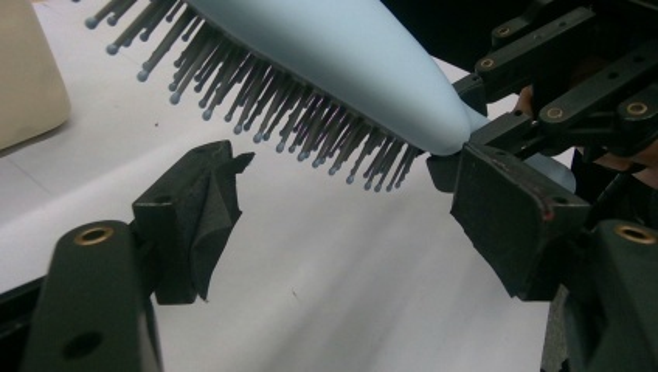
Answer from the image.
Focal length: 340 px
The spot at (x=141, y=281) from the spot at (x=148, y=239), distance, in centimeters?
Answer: 1.4 centimeters
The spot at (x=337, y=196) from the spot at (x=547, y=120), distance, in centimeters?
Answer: 13.9 centimeters
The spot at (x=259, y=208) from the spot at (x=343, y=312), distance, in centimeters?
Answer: 8.1 centimeters
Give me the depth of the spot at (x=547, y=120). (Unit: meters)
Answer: 0.115 meters
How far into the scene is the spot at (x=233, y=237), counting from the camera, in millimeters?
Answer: 192 millimeters
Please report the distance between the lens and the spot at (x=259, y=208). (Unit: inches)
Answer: 8.3 inches
